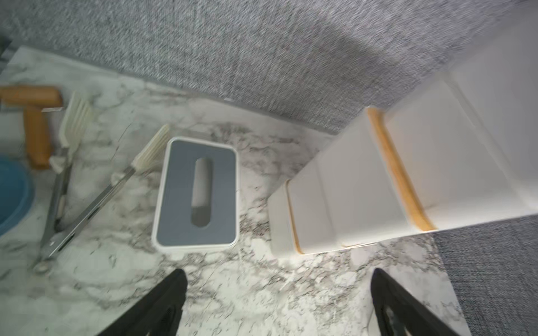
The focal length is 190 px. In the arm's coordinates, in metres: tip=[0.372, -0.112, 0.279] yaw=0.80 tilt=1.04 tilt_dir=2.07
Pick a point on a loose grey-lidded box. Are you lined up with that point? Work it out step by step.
Loose grey-lidded box: pixel (198, 192)
Where the gripper would land if lowered vertically: (200, 278)
Gap right in the image ≈ -0.032 m
Gap up in the image ≈ 0.121 m
Image right, in the arm's axes = (cos(yaw), sin(yaw)) = (cos(0.80), sin(0.80)) = (0.697, 0.717)
Image up, in the arm's axes = (-sin(yaw), cos(yaw)) = (-0.717, 0.697)
Move = gap right * image right + gap up * image up = -0.032 * (0.697, 0.717) + 0.121 * (-0.717, 0.697) = (-0.109, 0.061) m
Target = tip + move = (0.372, -0.112) + (-0.109, 0.061) = (0.263, -0.051) m
Distance to move = sqrt((-0.109)^2 + 0.061^2) = 0.125 m
Lined up (within 0.02 m)? 0.125 >= 0.02, so no
